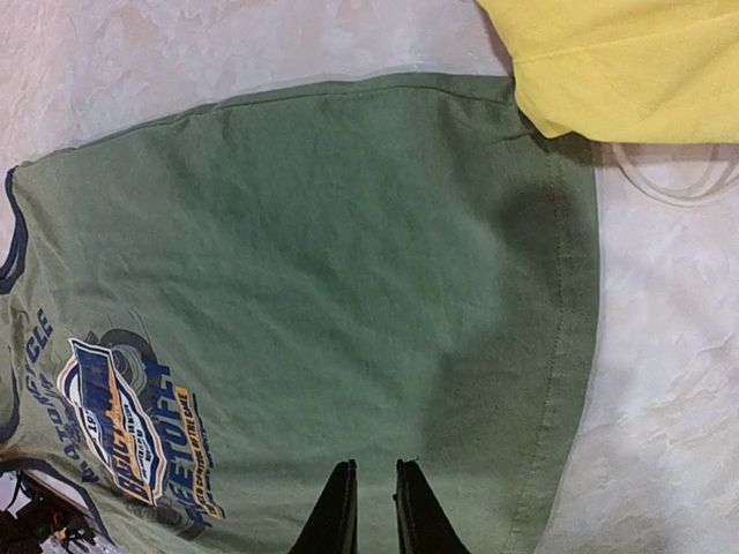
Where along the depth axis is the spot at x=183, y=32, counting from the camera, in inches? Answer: 8 in
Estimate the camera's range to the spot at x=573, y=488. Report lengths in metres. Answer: 0.19 m
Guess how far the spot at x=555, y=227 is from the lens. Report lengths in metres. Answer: 0.17 m
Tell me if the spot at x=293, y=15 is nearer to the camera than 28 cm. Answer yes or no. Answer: yes
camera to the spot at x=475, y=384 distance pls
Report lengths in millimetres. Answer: 196 mm
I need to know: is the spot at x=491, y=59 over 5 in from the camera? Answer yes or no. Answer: yes
